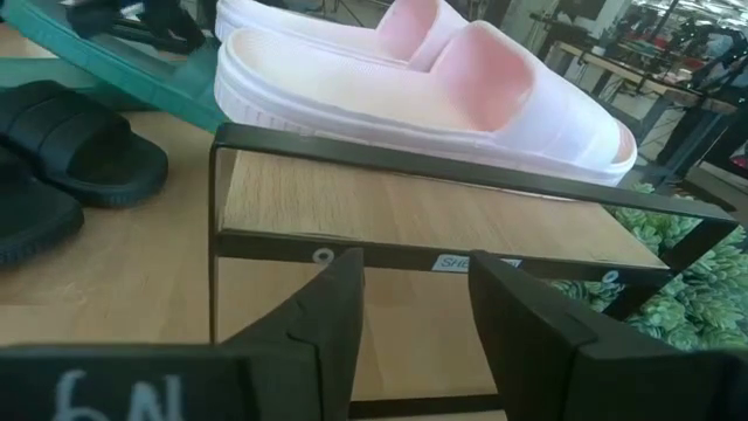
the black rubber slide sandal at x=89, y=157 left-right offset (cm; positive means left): +24.4
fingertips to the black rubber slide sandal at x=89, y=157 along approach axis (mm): 208
